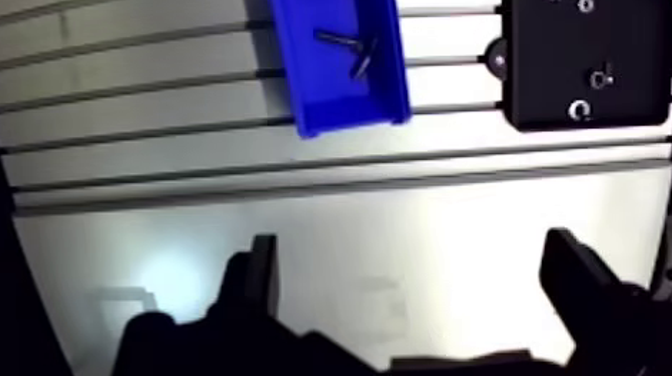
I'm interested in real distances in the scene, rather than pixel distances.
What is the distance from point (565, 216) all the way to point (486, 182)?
11.9 cm

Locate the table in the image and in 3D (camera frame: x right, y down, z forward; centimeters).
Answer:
(113,79), at (-23.0, -11.3, 52.9)

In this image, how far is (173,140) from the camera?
1.829ft

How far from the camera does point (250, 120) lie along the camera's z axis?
554 mm

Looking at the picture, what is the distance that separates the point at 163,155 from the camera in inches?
22.18

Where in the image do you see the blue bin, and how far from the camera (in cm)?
(320, 93), 53.7 cm

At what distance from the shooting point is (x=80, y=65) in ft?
1.708

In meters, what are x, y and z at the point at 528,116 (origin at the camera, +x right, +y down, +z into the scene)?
(0.202, -0.074, 0.548)

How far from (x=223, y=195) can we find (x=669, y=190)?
20.96 inches

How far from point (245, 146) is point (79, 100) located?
0.190 meters

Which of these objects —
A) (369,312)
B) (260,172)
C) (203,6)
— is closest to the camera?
(203,6)

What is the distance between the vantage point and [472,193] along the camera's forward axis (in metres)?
0.577

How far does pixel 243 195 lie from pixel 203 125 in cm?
8.6

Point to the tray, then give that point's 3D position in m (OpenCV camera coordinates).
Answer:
(544,49), at (0.213, -0.140, 0.518)

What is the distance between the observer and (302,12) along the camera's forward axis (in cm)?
50.3

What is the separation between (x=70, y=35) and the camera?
0.507m

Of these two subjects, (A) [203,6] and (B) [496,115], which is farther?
(B) [496,115]

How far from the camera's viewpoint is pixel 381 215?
0.587 m

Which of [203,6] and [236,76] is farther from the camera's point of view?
[236,76]

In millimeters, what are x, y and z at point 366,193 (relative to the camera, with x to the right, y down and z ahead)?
(32, 6, 577)
